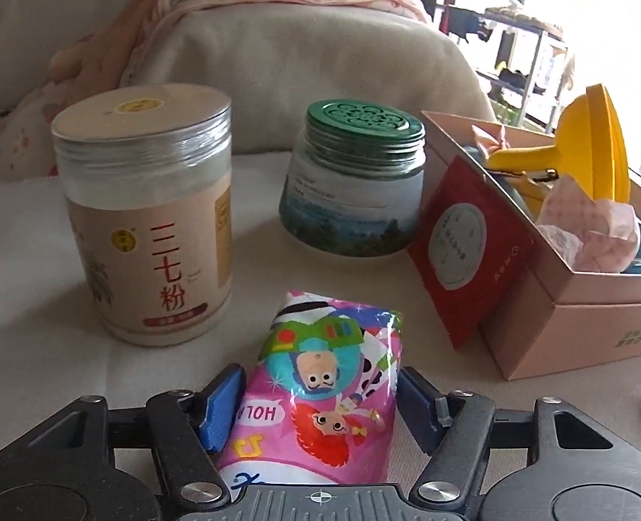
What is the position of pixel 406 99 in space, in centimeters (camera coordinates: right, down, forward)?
(7.5, -14.2, 33.1)

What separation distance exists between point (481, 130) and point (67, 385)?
305 mm

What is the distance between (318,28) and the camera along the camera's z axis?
27.9 centimetres

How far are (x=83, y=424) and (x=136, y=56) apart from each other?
31.1 centimetres

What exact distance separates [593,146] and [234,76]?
248 mm

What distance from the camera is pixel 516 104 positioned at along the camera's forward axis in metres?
1.847

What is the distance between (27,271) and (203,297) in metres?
0.130

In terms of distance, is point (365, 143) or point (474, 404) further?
point (365, 143)

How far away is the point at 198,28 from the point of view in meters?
0.251

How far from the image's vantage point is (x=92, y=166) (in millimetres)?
119

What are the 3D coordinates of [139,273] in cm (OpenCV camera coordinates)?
(-7.0, 0.4, 14.6)

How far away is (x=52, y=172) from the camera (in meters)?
0.366

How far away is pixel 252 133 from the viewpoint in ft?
1.019

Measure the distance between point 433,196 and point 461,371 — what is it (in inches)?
4.56

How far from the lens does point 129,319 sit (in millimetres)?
161

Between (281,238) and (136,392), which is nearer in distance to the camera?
(136,392)

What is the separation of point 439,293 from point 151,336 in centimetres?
14.9

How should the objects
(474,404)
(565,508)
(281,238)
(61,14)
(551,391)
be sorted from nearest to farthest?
(565,508), (474,404), (551,391), (281,238), (61,14)

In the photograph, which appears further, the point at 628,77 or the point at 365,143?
the point at 628,77

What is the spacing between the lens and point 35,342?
0.161m

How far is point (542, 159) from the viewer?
22.7cm

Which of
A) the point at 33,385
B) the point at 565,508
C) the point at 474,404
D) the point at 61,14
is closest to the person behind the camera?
the point at 565,508

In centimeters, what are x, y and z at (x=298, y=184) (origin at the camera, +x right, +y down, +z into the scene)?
(-1.2, -4.0, 21.3)
